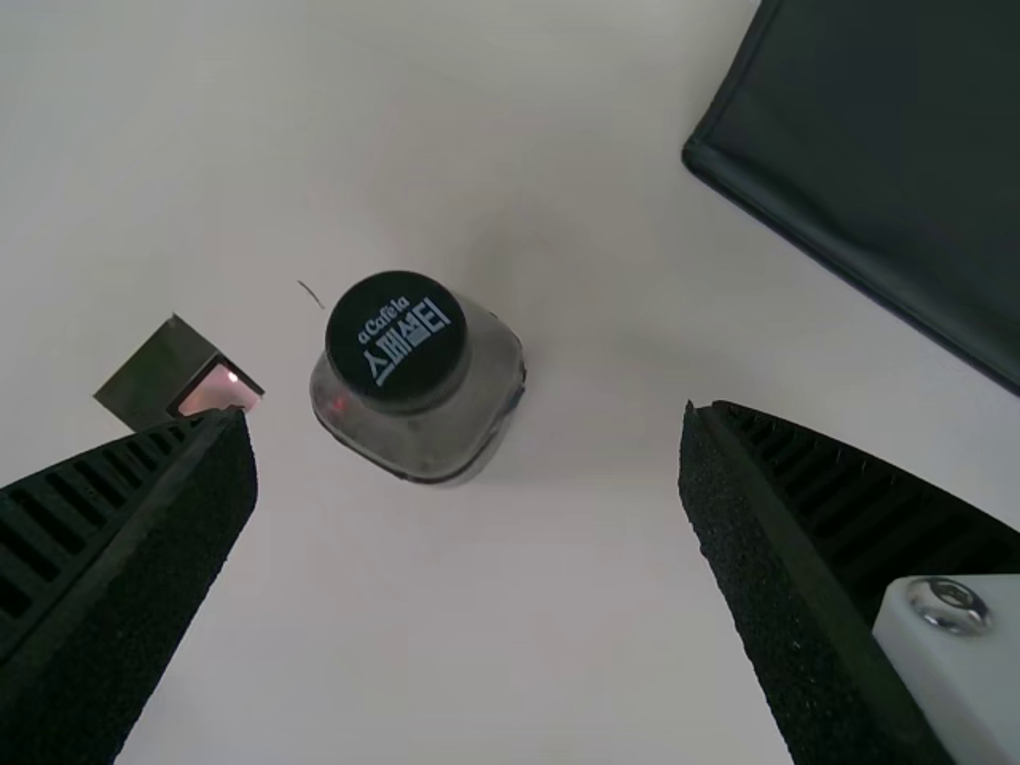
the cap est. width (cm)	3.7
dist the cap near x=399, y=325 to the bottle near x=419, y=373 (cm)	1.5
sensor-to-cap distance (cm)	16.9
